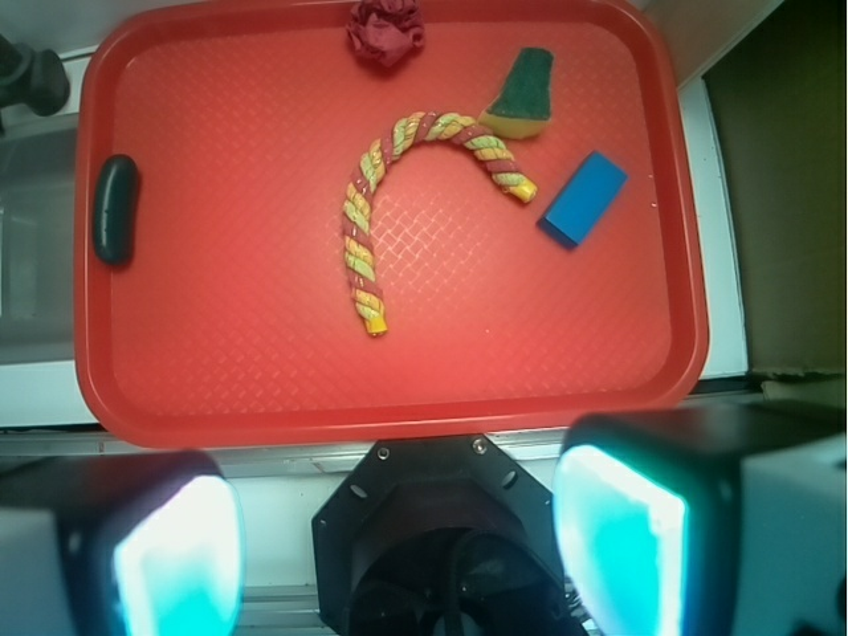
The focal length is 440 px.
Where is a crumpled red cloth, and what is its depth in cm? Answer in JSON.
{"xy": [384, 33], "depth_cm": 26.8}
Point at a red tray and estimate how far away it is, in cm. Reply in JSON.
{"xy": [398, 411], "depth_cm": 27.9}
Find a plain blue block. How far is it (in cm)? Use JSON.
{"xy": [583, 199], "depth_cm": 28.1}
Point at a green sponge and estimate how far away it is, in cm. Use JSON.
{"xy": [521, 94], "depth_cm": 27.1}
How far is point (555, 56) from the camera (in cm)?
30.2
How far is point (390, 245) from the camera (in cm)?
28.9
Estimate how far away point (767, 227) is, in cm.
27.4
